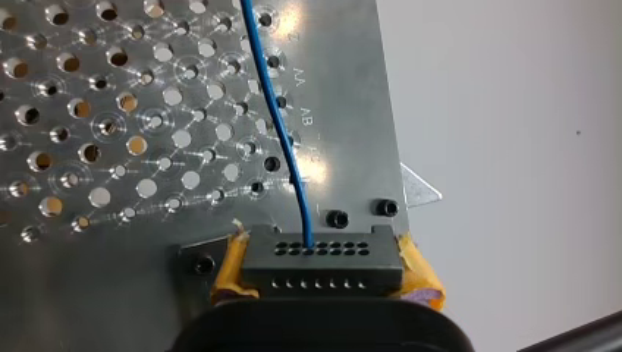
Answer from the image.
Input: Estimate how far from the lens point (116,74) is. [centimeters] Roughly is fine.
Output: About 20 cm.
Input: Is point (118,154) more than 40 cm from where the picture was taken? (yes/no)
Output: No.
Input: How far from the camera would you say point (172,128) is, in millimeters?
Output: About 206 mm.
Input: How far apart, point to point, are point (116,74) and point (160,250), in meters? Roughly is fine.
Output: About 0.08 m.
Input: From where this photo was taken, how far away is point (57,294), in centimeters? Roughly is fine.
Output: About 20 cm.
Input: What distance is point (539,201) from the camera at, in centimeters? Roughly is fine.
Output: About 33 cm.
